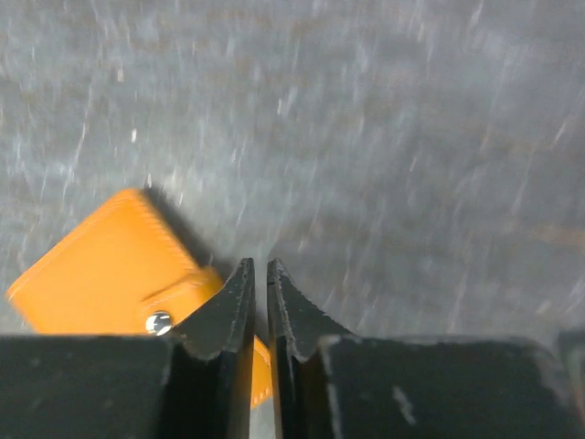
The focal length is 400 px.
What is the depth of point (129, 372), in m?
0.032
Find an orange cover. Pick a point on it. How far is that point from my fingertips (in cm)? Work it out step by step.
Where the fingertips would meet: pixel (260, 265), depth: about 15.0 cm
Orange cover: pixel (120, 273), depth: about 16.5 cm
Ahead = object depth - fingertip depth = 16.5 - 15.0 = 1.5 cm
Right of the fingertips: about -5.9 cm
Down from the fingertips: about 0.5 cm
Total distance = sqrt(ahead^2 + right^2 + down^2) = sqrt(1.5^2 + (-5.9)^2 + 0.5^2) = 6.1 cm
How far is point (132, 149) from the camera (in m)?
0.171
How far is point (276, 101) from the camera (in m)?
0.161
